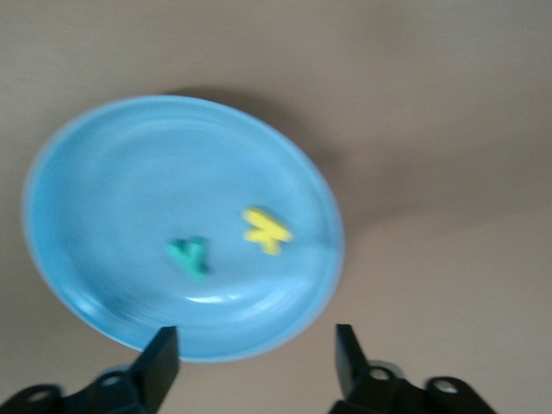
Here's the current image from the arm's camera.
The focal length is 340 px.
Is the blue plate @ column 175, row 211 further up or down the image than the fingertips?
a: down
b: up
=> b
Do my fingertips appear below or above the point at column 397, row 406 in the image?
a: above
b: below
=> a
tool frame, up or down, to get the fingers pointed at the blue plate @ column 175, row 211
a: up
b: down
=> a
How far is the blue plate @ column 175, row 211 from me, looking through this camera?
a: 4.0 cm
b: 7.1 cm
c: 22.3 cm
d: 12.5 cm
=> c
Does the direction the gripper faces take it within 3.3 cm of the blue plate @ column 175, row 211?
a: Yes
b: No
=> b
